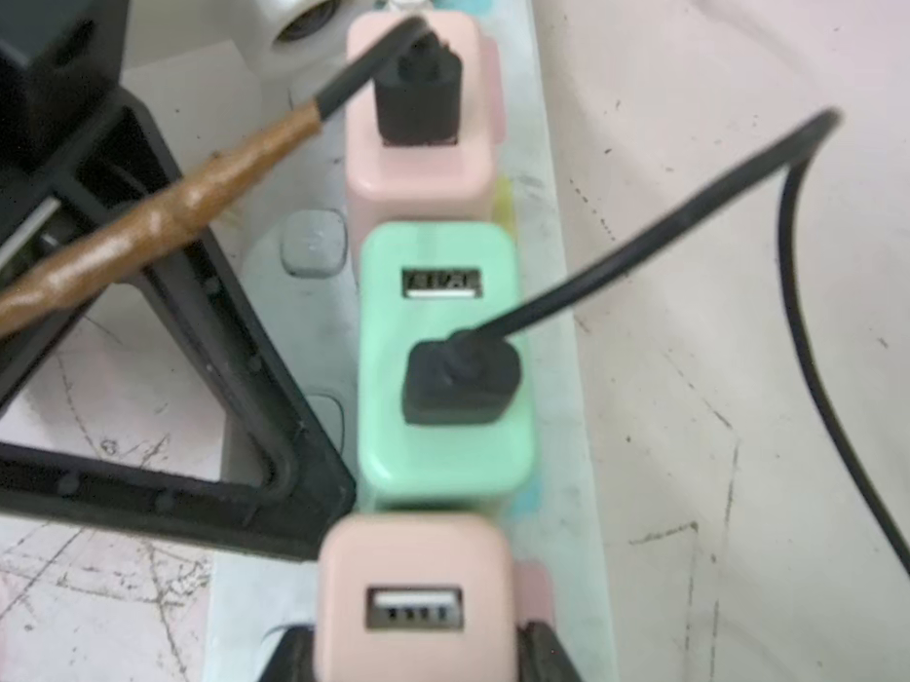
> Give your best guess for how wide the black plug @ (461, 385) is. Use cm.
1.5 centimeters
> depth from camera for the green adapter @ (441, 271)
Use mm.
Its depth is about 102 millimeters.
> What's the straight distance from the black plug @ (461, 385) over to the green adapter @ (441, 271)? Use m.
~0.021 meters
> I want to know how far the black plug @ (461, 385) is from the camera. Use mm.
I'd estimate 86 millimeters.
